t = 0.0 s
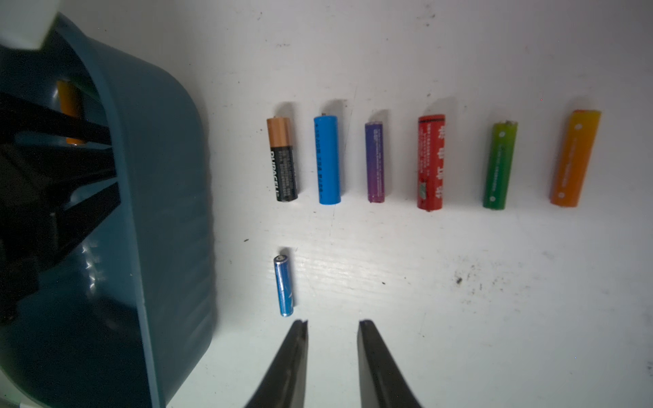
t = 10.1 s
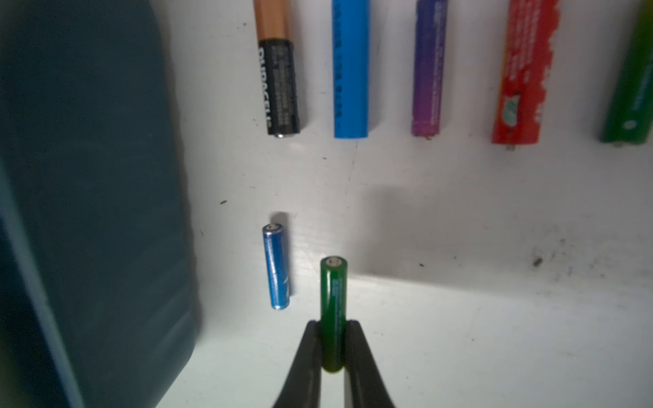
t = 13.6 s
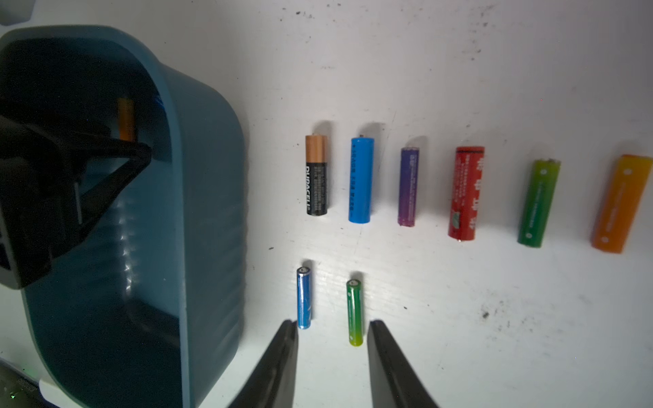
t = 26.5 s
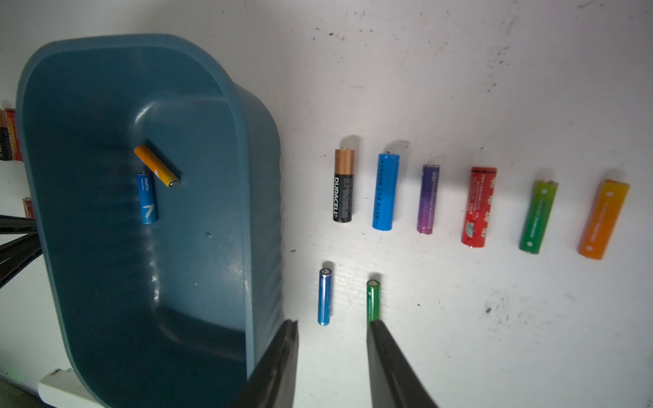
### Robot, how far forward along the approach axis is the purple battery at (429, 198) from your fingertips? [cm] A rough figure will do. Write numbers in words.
seven centimetres

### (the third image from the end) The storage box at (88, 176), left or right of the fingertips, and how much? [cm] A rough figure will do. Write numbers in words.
left by eight centimetres

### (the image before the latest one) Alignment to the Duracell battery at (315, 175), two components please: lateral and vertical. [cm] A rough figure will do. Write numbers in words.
left by one centimetre; up by four centimetres

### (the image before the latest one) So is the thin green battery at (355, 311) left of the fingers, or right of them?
right

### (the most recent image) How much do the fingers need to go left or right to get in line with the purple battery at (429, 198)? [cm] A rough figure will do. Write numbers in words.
right by seven centimetres

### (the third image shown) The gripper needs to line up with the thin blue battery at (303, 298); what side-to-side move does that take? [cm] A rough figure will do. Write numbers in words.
left by two centimetres

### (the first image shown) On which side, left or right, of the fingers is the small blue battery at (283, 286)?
left

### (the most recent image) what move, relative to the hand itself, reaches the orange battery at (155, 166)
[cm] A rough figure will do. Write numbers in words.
left by fourteen centimetres; up by three centimetres; forward by twelve centimetres

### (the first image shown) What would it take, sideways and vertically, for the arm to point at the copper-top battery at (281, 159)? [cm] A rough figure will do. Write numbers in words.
left by three centimetres; up by five centimetres

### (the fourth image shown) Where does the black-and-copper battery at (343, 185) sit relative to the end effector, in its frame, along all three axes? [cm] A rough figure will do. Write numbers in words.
right by one centimetre; up by three centimetres; forward by eight centimetres

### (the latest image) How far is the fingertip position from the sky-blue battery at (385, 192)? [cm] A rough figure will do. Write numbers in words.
nine centimetres

